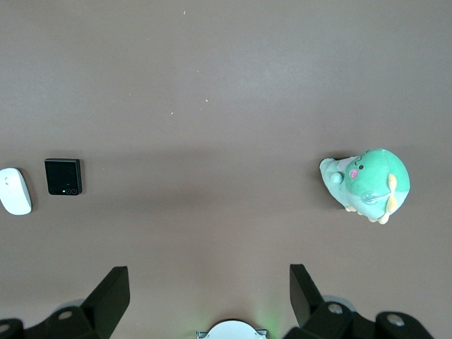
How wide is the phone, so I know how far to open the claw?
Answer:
0.08m
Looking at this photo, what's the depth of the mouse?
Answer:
0.61m
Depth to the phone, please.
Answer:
0.61m
